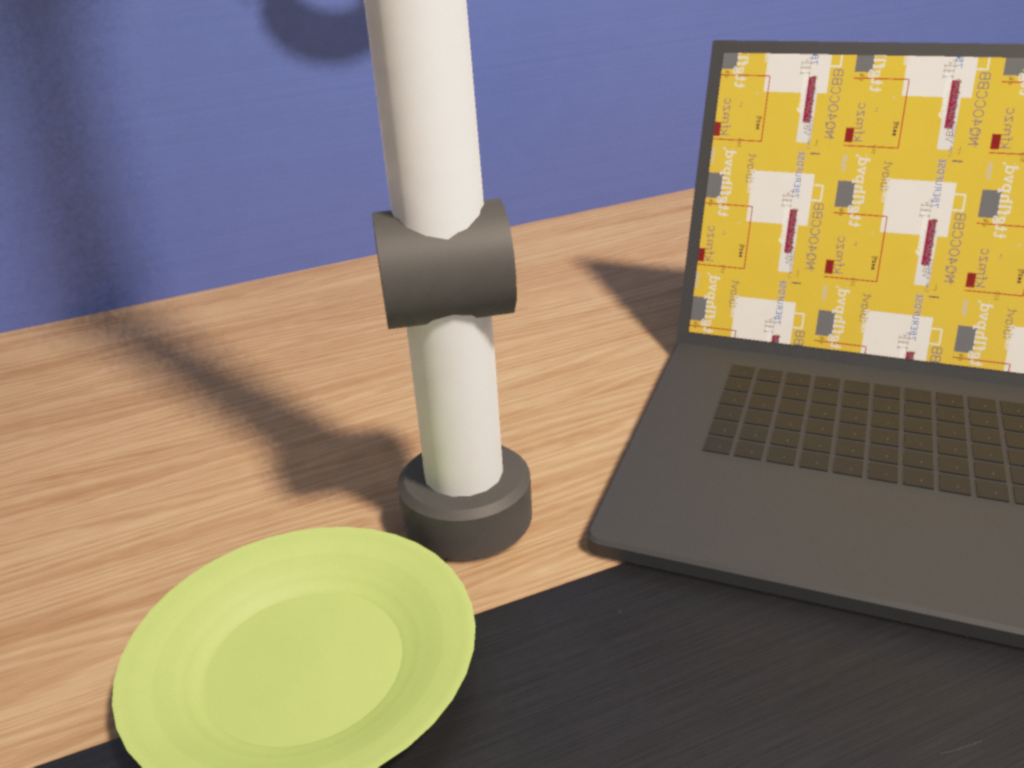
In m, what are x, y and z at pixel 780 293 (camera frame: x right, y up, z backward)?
(0.192, 0.065, -0.631)

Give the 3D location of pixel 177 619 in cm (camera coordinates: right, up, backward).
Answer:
(-16.6, -11.7, -43.6)

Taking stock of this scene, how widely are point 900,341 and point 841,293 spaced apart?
0.168 ft

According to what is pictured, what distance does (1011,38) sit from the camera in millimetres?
1107

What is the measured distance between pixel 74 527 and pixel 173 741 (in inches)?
8.00

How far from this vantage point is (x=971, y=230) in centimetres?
58.3

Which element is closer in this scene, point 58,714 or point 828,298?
point 58,714

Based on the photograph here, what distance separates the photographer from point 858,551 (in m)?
0.457

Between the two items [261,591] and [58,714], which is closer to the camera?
[58,714]

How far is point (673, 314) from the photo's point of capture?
2.401ft

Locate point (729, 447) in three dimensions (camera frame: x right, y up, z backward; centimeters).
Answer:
(13.3, -3.9, -54.0)

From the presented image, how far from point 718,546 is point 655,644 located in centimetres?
6.9

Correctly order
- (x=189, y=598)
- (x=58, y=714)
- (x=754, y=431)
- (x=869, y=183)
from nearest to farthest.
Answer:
(x=58, y=714) → (x=189, y=598) → (x=754, y=431) → (x=869, y=183)

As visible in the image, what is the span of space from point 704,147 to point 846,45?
112 millimetres

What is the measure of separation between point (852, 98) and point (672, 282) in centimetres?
23.2

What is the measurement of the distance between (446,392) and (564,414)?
178 millimetres

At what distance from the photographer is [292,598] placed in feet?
1.506

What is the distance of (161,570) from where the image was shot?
0.490 metres

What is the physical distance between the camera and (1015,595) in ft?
1.393

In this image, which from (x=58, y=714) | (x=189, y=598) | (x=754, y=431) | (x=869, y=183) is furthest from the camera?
(x=869, y=183)

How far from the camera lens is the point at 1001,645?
41.4cm

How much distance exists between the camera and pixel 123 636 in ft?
1.470

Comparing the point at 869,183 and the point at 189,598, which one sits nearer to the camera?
the point at 189,598
